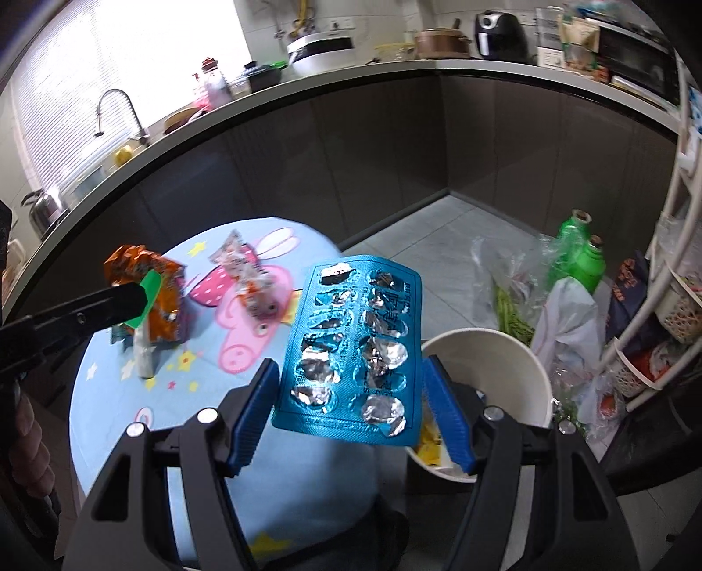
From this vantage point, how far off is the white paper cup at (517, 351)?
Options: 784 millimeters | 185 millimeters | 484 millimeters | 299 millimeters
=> 299 millimeters
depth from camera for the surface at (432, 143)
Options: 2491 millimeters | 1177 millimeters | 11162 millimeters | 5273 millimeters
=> 1177 millimeters
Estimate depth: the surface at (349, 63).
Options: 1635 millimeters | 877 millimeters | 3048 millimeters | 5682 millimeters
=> 877 millimeters
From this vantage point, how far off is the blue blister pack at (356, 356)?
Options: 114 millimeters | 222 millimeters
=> 114 millimeters
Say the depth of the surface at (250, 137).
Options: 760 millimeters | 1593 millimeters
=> 760 millimeters
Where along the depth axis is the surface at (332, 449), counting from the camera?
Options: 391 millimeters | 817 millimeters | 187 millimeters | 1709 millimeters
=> 187 millimeters
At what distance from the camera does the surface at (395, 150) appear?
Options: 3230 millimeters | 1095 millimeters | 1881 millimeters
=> 1095 millimeters
